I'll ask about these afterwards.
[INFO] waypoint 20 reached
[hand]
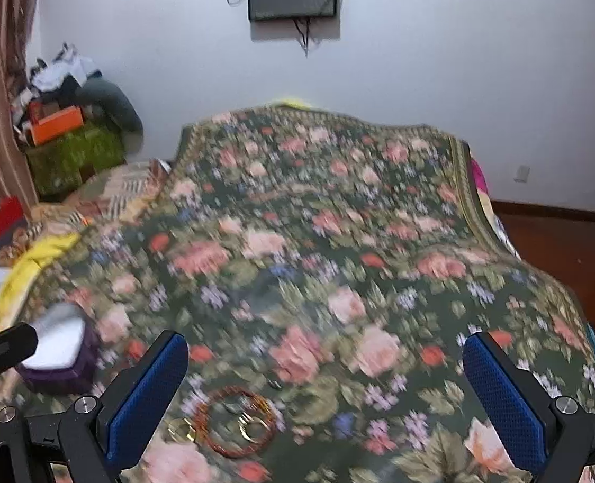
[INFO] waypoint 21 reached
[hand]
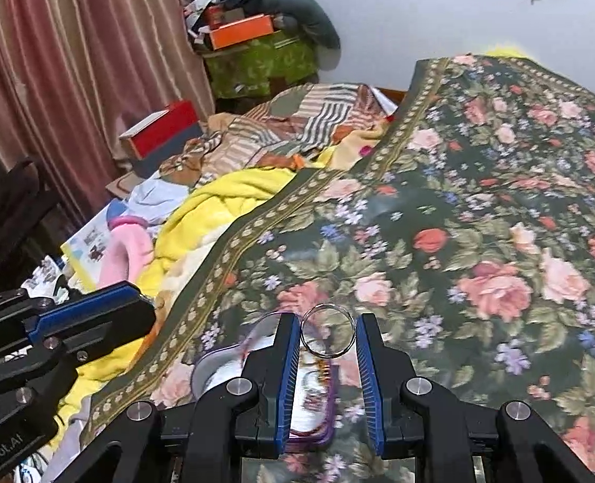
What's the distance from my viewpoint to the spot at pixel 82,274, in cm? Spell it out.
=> Sixty-nine centimetres
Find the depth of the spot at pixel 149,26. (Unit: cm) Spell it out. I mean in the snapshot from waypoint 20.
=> One hundred thirty-three centimetres
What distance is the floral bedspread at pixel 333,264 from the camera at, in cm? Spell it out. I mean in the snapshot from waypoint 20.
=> Thirty-four centimetres
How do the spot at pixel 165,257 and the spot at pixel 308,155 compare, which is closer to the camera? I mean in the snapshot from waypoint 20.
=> The spot at pixel 165,257
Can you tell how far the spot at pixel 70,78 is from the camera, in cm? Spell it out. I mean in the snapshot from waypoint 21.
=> One hundred fourteen centimetres
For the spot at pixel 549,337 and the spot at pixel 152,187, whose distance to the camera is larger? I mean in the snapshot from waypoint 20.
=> The spot at pixel 152,187
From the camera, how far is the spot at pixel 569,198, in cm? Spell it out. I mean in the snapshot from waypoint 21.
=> Thirty-two centimetres
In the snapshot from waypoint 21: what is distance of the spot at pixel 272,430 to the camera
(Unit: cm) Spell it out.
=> Seven centimetres
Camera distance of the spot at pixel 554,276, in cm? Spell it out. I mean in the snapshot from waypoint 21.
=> Twenty-two centimetres
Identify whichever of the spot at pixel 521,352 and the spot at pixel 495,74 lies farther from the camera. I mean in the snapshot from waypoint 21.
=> The spot at pixel 495,74
